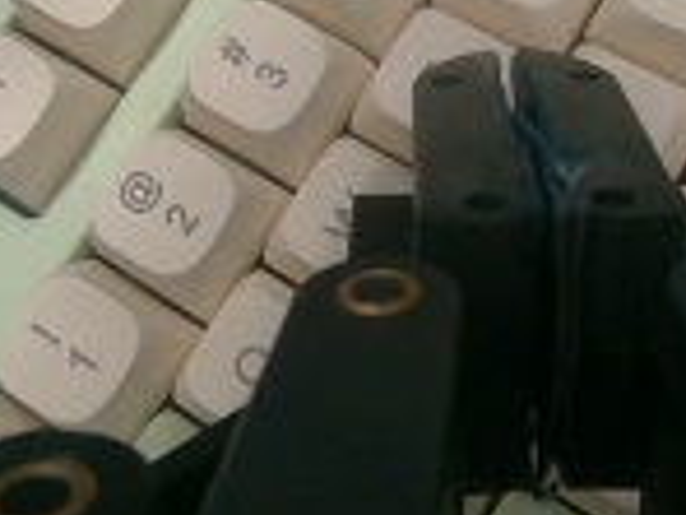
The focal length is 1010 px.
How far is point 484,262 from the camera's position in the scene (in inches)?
3.22

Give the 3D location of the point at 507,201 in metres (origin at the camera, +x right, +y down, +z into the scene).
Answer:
(0.014, -0.005, 0.083)

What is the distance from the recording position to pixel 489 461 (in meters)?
0.087

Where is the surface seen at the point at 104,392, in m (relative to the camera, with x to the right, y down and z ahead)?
(-0.025, 0.014, 0.113)

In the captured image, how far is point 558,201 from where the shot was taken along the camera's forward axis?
0.272ft

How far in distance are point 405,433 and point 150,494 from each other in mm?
17

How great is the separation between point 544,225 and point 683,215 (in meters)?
0.012

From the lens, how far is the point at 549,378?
0.086 m

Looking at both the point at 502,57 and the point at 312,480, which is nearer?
the point at 312,480

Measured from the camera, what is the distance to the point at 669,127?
4.17 inches

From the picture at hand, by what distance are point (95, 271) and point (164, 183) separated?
0.52 inches

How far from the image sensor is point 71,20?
0.400 feet

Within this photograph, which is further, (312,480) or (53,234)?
(53,234)

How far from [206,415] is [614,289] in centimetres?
5.1

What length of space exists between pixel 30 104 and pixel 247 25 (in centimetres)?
2.7

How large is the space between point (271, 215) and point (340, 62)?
19 mm

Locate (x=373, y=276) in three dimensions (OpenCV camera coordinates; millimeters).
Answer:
(3, 1, 79)

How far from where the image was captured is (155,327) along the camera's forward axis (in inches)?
4.51

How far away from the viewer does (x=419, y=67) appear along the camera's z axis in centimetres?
11.4

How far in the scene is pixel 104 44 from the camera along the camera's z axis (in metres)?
0.124
